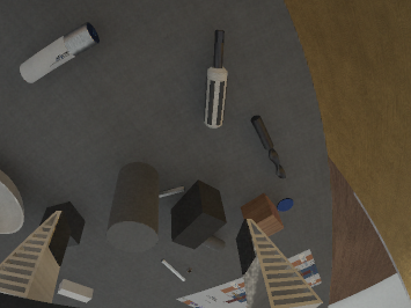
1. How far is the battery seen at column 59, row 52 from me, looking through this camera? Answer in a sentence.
The battery seen at column 59, row 52 appears at a camera distance of 15.8cm.
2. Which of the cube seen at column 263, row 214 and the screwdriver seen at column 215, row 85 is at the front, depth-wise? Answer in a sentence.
The cube seen at column 263, row 214 and the screwdriver seen at column 215, row 85 differ in depth, and the closer of them is the screwdriver.
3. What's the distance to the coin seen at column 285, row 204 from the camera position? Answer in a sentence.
The image puts the coin seen at column 285, row 204 at a depth of 31.7cm.
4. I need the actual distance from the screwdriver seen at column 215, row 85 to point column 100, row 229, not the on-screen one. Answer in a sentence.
The estimated distance from point column 100, row 229 to the screwdriver seen at column 215, row 85 is 24.6cm.
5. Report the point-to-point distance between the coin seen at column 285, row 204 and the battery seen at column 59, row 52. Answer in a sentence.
The coin seen at column 285, row 204 and the battery seen at column 59, row 52 are 30.6cm apart.
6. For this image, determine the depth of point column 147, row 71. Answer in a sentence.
In this image, the depth of point column 147, row 71 is roughly 20.1cm.
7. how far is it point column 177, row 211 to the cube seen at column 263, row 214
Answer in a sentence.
The distance from point column 177, row 211 to the cube seen at column 263, row 214 is 10.2cm.
